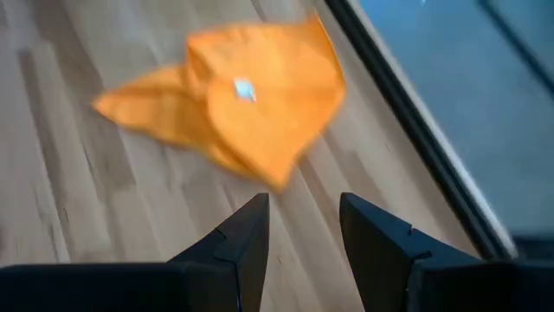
1. From the camera, how far is the point at (253, 20)?
a) 67.5 centimetres b) 38.8 centimetres
b)
2. How far does the point at (528, 117) lie from the point of view of this shot?
a) 134.2 centimetres b) 246.1 centimetres
a)
3. Compute the depth of the point at (345, 185) in camera coordinates.
a) 7.7 centimetres b) 33.1 centimetres c) 3.7 centimetres d) 16.0 centimetres
b)
